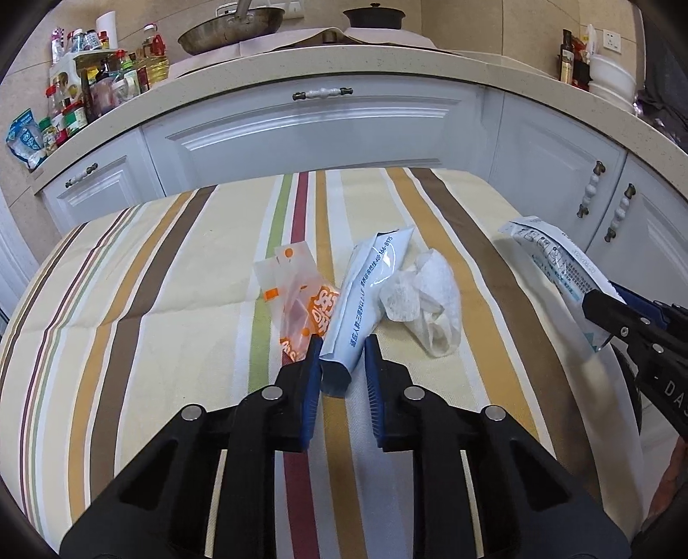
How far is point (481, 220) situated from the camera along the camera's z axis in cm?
23.0

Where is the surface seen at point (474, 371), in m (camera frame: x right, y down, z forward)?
(0.072, 0.052, 0.129)

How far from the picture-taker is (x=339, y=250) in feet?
0.673

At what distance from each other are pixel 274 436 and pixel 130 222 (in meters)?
0.373

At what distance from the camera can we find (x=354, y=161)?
0.560 meters

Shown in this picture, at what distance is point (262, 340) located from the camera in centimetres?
15.1

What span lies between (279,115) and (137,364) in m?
0.497

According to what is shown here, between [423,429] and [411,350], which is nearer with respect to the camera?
[423,429]

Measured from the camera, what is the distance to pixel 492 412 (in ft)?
0.212

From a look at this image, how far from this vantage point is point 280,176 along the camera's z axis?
31.3 cm

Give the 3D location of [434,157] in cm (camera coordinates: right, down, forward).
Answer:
(22.8, -30.8, 59.9)

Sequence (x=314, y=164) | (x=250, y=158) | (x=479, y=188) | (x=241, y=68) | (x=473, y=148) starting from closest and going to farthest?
(x=479, y=188), (x=241, y=68), (x=250, y=158), (x=314, y=164), (x=473, y=148)

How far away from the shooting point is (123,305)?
17.2 centimetres

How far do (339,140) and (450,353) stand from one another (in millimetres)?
512

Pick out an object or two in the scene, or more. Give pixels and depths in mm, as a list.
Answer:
- orange bag (301, 301): 139 mm

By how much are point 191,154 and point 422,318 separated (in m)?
0.559

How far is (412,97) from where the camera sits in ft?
1.558
